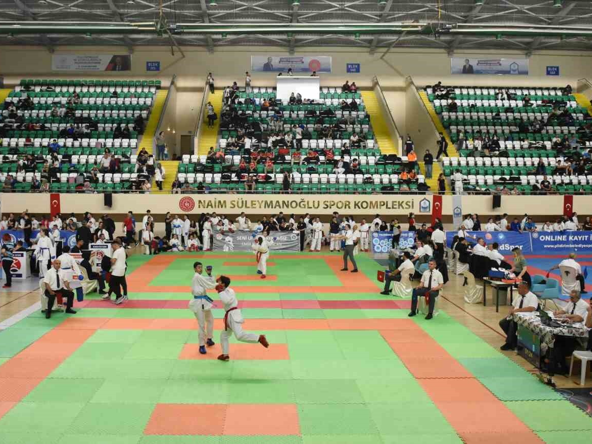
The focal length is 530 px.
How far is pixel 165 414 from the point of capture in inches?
305

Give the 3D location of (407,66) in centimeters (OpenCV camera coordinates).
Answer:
(847, -1186, 4110)

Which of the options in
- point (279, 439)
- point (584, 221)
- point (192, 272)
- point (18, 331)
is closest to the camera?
point (279, 439)

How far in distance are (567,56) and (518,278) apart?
113 ft

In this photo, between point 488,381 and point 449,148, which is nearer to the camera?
point 488,381

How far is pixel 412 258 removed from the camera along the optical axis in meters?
17.0

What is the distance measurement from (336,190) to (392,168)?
170 inches

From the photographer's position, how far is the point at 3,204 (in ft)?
88.2

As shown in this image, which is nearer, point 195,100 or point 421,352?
point 421,352

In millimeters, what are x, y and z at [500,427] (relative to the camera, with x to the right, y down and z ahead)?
(2862, 2883, 7600)

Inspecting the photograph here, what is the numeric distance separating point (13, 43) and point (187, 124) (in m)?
14.1

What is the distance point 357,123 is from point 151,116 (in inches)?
562

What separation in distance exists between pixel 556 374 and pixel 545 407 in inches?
62.3

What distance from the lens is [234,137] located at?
34.4 metres

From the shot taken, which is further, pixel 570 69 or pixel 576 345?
pixel 570 69

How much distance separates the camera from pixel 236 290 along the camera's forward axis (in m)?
16.3

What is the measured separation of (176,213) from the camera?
27.5m

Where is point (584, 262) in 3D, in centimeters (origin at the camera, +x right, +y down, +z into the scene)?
(1201, 171, 2282)

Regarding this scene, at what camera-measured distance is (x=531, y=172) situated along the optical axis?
31.4 metres

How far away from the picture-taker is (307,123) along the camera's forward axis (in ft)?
119

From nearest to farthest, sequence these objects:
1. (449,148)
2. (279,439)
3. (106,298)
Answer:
(279,439), (106,298), (449,148)

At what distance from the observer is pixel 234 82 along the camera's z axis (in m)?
40.4

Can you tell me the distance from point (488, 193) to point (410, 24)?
31.6 ft
